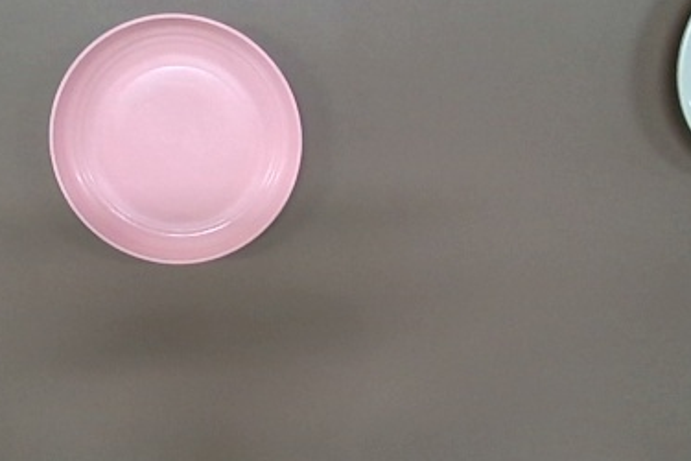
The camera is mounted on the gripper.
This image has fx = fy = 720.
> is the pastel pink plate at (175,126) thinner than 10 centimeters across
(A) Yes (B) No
(B) No
